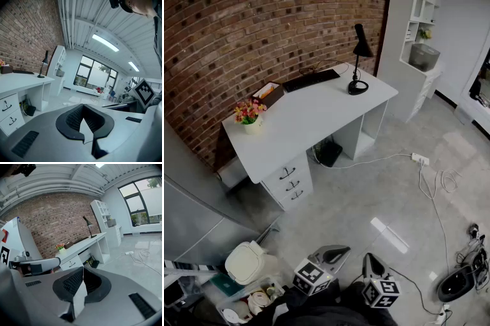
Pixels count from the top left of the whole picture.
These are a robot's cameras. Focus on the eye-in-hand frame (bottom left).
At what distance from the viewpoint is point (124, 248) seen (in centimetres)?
120.0

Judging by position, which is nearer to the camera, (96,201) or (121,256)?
(121,256)

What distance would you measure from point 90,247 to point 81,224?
744 mm

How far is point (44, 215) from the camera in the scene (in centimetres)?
89.0

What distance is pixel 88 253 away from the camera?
4.555ft

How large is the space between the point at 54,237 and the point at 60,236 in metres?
0.136

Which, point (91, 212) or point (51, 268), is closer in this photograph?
point (51, 268)

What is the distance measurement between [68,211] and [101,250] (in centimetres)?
151.4

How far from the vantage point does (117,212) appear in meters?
1.687

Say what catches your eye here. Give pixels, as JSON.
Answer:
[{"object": "lamp", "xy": [88, 226]}]

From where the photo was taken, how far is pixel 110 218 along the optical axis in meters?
1.881

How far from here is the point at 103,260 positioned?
1099 millimetres

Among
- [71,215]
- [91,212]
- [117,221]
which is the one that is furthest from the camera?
[117,221]

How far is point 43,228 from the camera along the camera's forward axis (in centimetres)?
92.1

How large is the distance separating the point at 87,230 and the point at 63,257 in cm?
118.0

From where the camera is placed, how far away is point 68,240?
1.228 meters

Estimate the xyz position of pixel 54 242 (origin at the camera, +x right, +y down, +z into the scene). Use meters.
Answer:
(-0.625, -0.046, 1.063)

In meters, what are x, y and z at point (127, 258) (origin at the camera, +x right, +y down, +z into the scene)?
(1.123, 0.331, 0.840)
